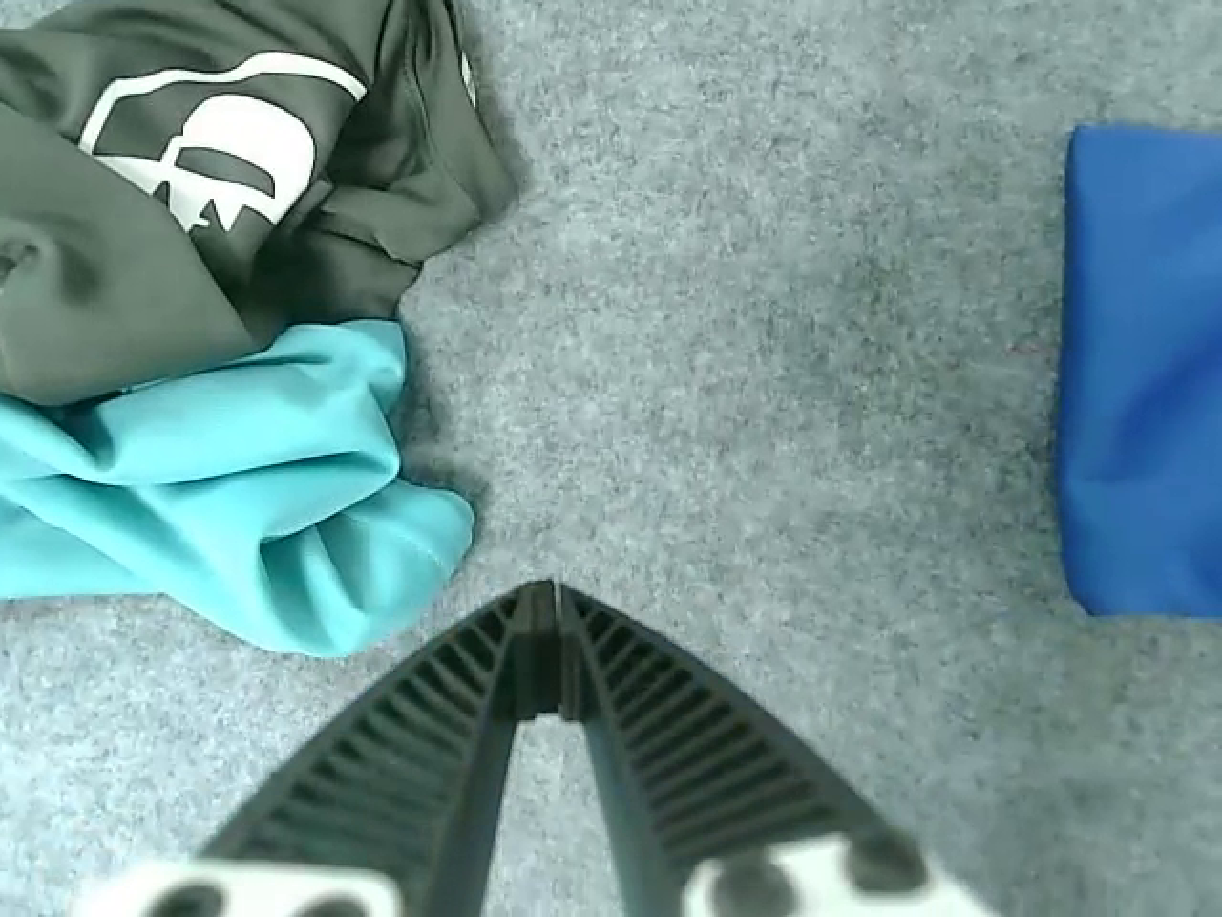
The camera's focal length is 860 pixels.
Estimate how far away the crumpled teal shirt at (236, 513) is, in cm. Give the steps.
Real size: about 7.9 cm
Opposite edges: (236, 363), (236, 637)
Size in the image = 637 - 363 = 274 px
Distance from the camera = focal length * real size / size in the image = 860 * 7.9 / 274 = 24.8 cm
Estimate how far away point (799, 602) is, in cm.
27.5
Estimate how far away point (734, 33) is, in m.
0.283
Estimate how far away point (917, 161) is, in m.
0.276
